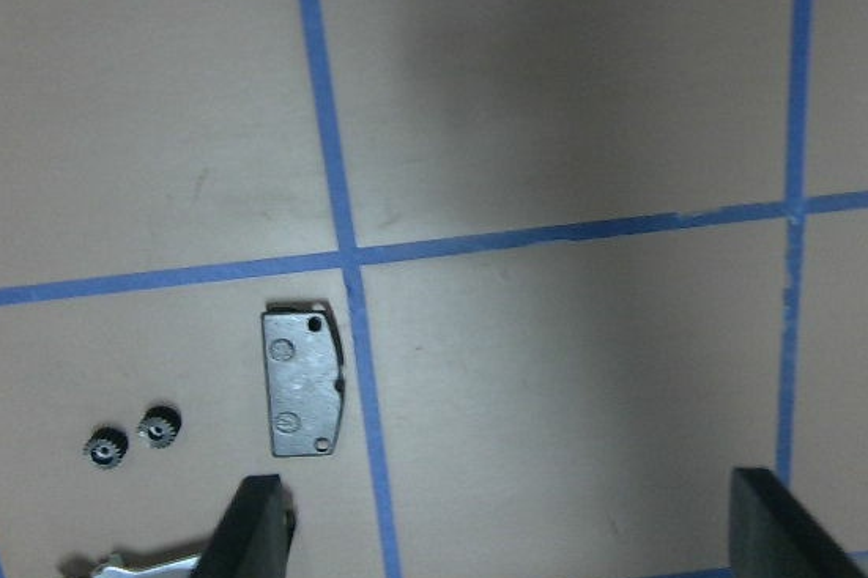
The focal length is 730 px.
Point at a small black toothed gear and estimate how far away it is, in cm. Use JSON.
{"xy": [106, 446], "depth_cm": 41.2}
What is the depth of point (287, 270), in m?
0.394
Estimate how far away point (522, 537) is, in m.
0.450
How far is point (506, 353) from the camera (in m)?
0.413
